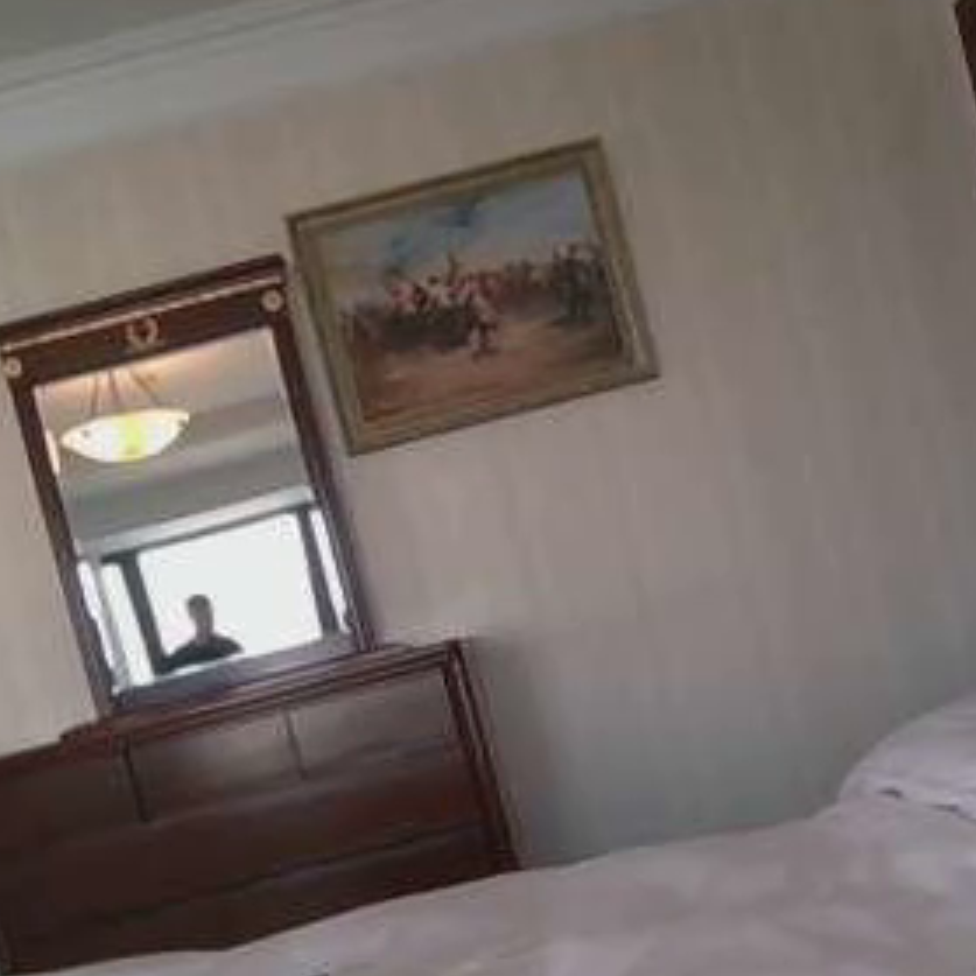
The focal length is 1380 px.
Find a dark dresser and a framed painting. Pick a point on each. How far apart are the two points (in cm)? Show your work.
Dark dresser: pixel (302, 799), depth ≈ 292.4 cm
Framed painting: pixel (474, 295), depth ≈ 334.0 cm
Difference in the image plane ≈ 123.8 cm
Depth difference = 334.0 - 292.4 = 41.6 cm
Distance = sqrt(difference in the image plane^2 + depth difference^2) = sqrt(123.8^2 + 41.6^2) = 130.6 cm
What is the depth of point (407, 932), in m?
1.241
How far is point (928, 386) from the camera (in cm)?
340.4
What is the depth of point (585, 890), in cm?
130.5
